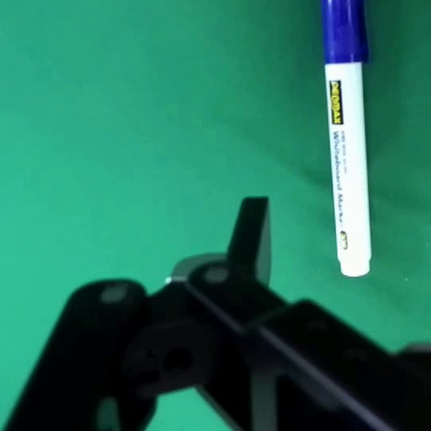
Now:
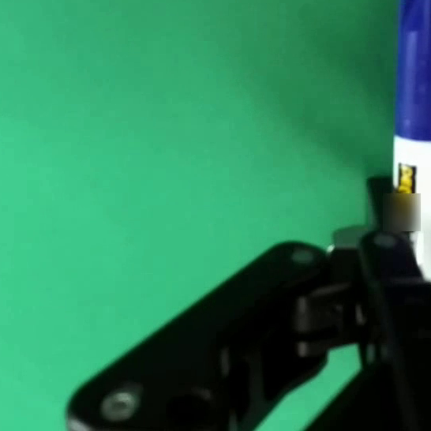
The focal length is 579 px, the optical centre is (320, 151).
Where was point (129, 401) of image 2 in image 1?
on the gripper
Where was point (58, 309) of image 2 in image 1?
[33, 259]
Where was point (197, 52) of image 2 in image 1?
[145, 61]
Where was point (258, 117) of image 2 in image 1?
[186, 106]
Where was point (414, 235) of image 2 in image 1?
moved
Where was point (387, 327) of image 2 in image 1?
on the gripper
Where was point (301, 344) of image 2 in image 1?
on the gripper
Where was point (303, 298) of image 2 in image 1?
on the gripper
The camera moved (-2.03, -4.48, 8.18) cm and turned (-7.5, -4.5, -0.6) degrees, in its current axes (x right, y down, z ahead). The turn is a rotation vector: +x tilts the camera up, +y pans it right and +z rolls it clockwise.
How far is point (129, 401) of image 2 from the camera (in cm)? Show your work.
Same point in image 1: it moves with the camera, so can't triangulate
Depth: about 8.3 cm
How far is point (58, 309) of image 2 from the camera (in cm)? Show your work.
Same point in image 1: (33, 259)
Lens distortion: small
With the camera's turn undone = (33, 259) rotated by (7.5, 4.5, 0.6) degrees = (91, 177)
Shift in y = 177 - 309 = -132 px
Pixels from centre = 177 - 151 = 26 px
Depth = (focal length * move down - pixels from centre * move ahead) / shift = (579 * (-4.48) - 26 * 8.18) / (-132) = (-2593.92 - 212.68) / (-132) = -2806.6 / (-132) = 21.3 cm
